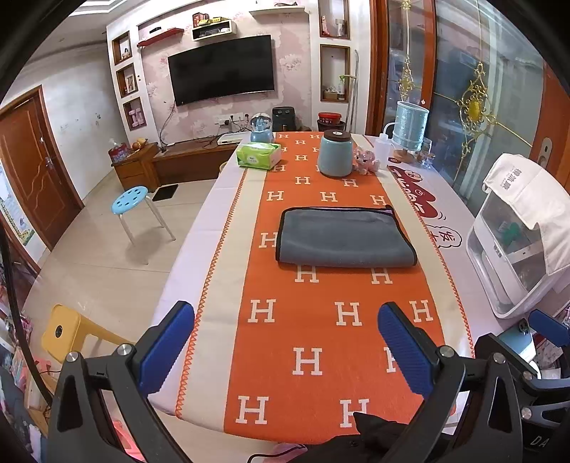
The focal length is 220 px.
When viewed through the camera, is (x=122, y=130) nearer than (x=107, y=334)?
No

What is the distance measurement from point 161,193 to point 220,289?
7.274 ft

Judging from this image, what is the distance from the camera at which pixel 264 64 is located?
161.2 centimetres

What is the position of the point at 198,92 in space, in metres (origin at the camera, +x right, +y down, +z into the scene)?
(-0.904, -1.575, 1.794)

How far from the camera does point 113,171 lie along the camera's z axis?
2.739 metres

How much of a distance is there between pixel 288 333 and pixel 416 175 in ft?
2.442

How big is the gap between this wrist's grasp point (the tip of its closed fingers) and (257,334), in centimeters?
24.5

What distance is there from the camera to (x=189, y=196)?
2.026 m

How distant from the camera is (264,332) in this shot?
1.122 feet

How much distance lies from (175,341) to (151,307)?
56.22 inches

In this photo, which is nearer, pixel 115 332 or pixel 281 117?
pixel 115 332

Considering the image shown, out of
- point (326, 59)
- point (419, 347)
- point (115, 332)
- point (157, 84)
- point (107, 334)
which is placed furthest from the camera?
point (157, 84)

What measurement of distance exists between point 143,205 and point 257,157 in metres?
1.933

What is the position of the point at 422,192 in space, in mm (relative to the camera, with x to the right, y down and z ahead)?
(469, -165, 623)

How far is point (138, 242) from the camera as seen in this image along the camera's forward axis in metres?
1.623

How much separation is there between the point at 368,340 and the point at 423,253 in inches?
10.30

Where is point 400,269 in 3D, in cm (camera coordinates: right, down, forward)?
(24.6, 5.9, 41.4)

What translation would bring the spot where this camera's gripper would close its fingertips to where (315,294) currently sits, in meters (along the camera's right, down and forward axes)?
(0.059, 0.061, 0.260)

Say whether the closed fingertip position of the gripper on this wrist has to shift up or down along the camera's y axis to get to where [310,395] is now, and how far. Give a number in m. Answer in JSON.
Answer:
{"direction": "down", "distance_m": 0.193}

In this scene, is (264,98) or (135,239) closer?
(135,239)

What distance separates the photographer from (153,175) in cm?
209.8

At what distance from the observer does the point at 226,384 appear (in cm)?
27.8

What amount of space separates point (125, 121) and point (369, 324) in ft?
10.089

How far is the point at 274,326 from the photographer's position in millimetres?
349

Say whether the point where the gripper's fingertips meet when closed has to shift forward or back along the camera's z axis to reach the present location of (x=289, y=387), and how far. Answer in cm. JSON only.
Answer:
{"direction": "forward", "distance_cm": 14.4}

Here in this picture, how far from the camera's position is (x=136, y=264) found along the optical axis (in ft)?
4.734

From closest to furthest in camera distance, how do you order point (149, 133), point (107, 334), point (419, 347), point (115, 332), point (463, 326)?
point (419, 347), point (463, 326), point (107, 334), point (115, 332), point (149, 133)
